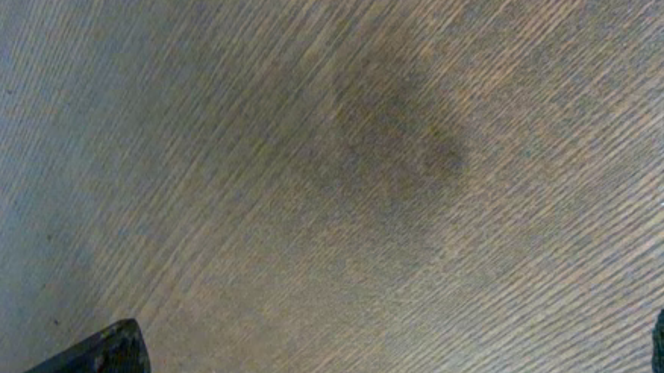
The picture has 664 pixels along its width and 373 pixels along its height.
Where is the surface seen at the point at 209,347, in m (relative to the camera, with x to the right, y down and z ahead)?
(-0.057, 0.077, 0.244)

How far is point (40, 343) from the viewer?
1.003ft

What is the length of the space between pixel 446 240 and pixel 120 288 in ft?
0.57

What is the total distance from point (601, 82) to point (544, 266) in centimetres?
6.3

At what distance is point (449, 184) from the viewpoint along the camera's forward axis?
6.63 inches

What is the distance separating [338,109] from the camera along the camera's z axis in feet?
0.59

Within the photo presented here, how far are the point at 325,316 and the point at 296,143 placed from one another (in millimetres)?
74

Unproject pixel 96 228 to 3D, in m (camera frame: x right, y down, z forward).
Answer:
(-0.115, 0.020, 0.255)

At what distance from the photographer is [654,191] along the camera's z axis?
0.461 feet

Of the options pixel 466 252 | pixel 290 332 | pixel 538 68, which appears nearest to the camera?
pixel 538 68

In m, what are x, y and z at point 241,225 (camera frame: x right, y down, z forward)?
(-0.037, 0.016, 0.214)

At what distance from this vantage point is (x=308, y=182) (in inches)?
7.62

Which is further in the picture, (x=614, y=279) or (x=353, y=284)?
(x=353, y=284)

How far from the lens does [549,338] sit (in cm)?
16.9

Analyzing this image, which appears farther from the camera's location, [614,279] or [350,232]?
[350,232]

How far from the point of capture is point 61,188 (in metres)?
0.26

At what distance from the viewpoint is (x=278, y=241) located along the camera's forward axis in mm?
208

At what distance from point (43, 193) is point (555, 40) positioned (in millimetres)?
252

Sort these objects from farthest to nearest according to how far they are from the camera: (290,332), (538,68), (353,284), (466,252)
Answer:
(290,332) > (353,284) > (466,252) > (538,68)

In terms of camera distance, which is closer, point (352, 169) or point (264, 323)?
point (352, 169)

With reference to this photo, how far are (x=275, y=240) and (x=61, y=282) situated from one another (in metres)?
0.14

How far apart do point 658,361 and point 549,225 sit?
3.12 inches

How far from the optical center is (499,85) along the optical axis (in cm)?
15.2
